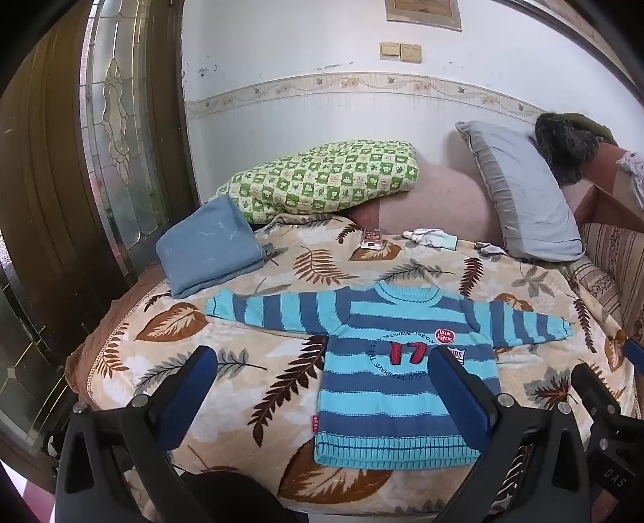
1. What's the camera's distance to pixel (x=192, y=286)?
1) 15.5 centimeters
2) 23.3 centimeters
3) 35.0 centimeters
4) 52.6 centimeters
4
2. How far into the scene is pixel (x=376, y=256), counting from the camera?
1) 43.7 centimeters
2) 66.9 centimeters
2
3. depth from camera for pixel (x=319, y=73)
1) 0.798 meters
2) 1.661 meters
1
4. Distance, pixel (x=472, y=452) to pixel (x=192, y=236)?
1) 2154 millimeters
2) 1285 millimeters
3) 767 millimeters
3
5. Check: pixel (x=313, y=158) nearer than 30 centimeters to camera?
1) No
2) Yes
1
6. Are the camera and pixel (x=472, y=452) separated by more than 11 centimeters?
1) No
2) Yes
2
